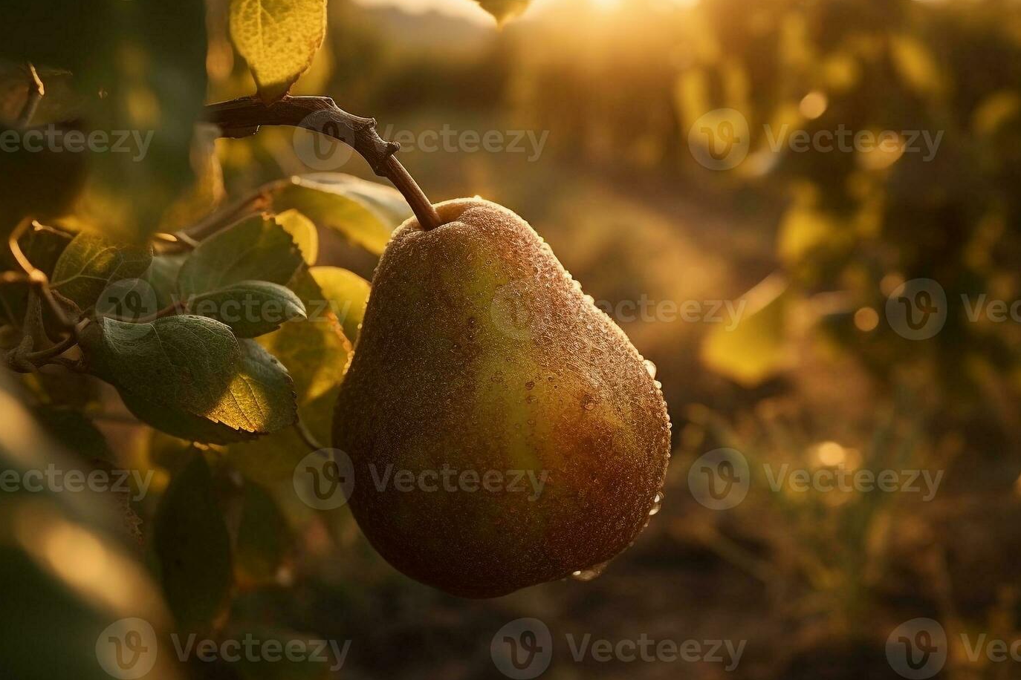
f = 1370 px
The distance from the camera to the ripe pear at pixel (495, 413) is 29.9 centimeters.
The distance from the camera to the spot at (602, 369) is 31.5 centimeters.
The distance from the camera to the spot at (192, 564) is 35.8 centimeters.
The distance from the camera to the spot at (186, 540) is 35.3 centimeters.
